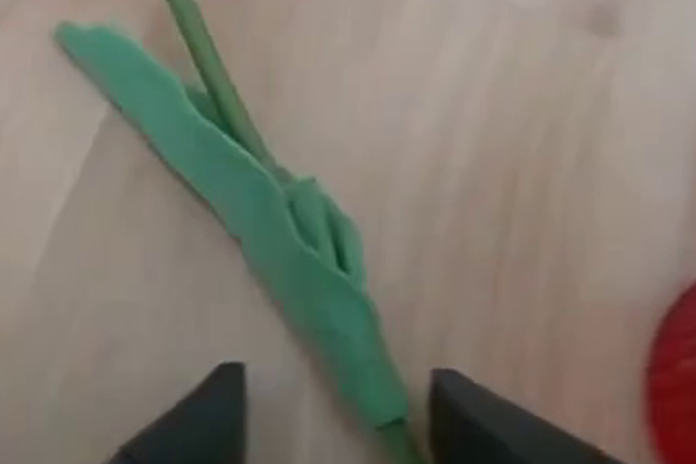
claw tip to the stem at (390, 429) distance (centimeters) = 1.7
